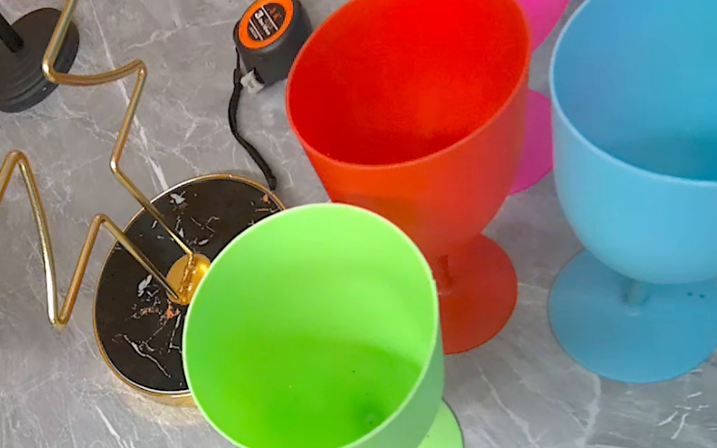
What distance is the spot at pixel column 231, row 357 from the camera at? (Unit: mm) 215 millimetres
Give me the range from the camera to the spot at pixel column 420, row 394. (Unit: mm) 176 millimetres
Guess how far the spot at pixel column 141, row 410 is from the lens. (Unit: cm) 37.2 centimetres
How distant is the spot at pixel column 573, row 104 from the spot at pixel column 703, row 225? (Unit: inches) 2.2 inches
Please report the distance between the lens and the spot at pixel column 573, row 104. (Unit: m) 0.234 metres
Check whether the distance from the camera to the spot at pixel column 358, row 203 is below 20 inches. Yes
